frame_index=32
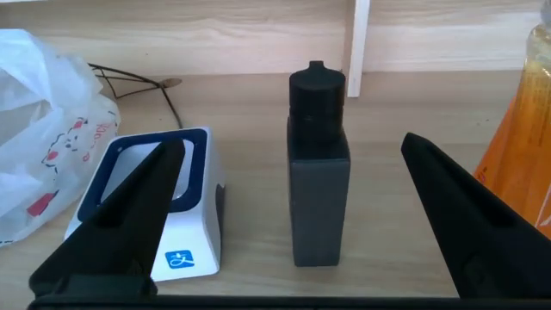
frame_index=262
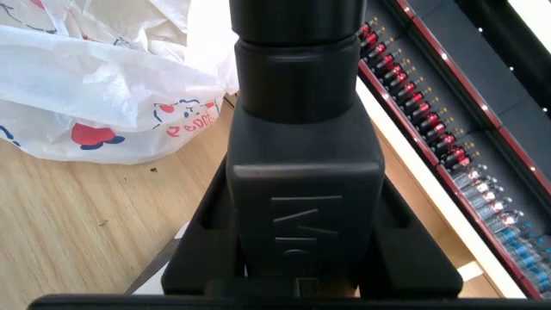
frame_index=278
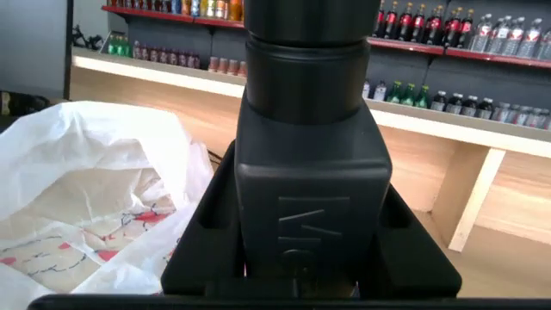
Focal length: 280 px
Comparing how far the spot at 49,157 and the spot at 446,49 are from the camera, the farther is the spot at 446,49.
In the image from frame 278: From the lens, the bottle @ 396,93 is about 61.7 in away.
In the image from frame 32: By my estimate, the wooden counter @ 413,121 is 14.0 in from the camera.
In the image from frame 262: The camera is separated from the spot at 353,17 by 2.3 in.
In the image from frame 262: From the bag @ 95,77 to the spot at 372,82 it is 64.0 in.
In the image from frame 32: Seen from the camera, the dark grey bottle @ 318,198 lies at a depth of 6.3 in.
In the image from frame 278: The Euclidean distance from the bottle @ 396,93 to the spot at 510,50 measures 21.5 in.
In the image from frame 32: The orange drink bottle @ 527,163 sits 6.1 in from the camera.
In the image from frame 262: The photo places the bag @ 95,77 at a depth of 6.0 in.
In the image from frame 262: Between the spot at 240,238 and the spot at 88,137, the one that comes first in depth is the spot at 240,238.
